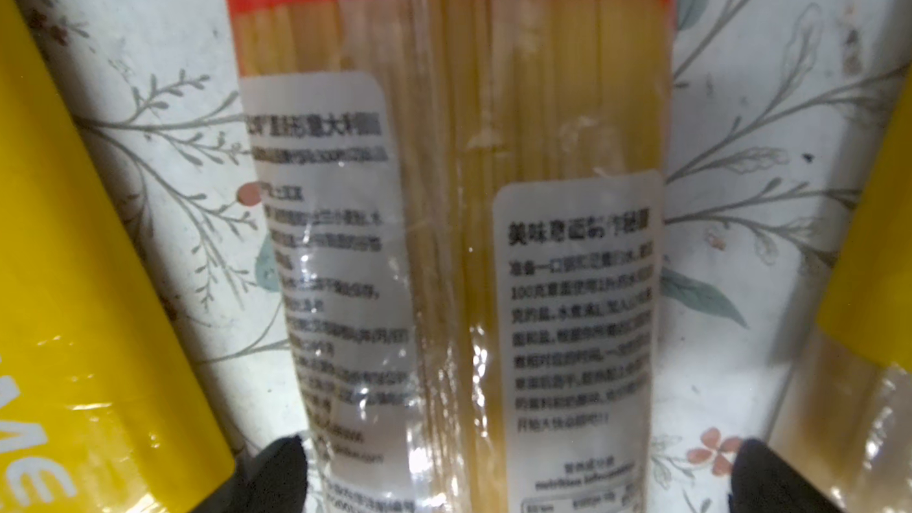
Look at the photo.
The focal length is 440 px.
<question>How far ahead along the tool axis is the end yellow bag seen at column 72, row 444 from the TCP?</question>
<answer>about 9mm</answer>
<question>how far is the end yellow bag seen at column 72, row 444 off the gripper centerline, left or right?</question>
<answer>left: 105mm</answer>
